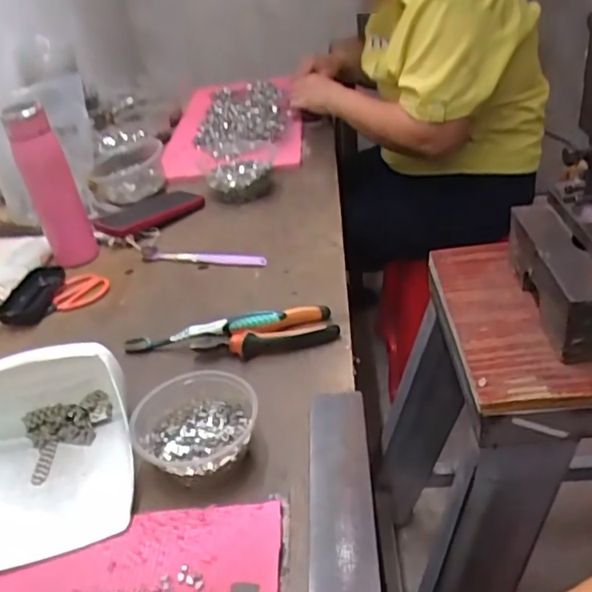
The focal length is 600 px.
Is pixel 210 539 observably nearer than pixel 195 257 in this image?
Yes

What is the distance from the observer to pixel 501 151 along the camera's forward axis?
1.176m

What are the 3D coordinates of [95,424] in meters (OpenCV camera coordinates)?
(-0.189, 0.121, 0.570)

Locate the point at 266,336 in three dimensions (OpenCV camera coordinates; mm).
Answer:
(-32, 42, 635)

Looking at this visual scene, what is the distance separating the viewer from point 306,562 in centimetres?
43.4

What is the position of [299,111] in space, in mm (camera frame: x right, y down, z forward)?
(7, -377, 1236)

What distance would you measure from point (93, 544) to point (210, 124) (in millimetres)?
943

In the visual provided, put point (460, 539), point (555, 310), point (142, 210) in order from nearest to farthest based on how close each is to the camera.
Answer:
point (555, 310)
point (460, 539)
point (142, 210)

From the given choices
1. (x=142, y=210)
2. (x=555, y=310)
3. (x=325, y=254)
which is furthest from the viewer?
(x=142, y=210)

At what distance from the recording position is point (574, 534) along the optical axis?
3.917ft

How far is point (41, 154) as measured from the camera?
783mm

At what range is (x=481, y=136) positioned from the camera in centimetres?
113.6

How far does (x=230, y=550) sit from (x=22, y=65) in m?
1.111

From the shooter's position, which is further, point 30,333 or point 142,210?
point 142,210

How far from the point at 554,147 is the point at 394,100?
2.515 feet

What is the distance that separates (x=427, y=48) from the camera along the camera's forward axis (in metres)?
1.079

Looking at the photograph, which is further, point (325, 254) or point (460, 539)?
point (325, 254)

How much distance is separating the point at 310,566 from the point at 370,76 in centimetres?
106.7

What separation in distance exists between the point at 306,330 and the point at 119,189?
534mm

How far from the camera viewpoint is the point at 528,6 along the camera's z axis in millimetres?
1094

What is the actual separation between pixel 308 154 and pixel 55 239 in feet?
1.580

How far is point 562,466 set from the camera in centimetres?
63.0

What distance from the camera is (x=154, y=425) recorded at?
53.8cm
